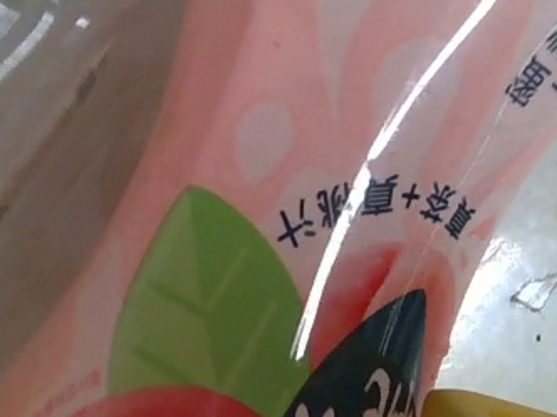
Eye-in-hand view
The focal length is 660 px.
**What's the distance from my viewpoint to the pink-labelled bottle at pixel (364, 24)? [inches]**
Somewhere near 2.8 in.

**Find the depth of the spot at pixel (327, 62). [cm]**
Its depth is about 7.2 cm.

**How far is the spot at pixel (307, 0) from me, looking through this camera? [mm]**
Around 71 mm.

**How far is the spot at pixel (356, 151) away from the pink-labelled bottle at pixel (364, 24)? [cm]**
About 1.4 cm apart.

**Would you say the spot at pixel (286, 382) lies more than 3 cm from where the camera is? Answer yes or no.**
yes

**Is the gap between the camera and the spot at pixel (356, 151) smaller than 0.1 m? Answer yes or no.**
yes

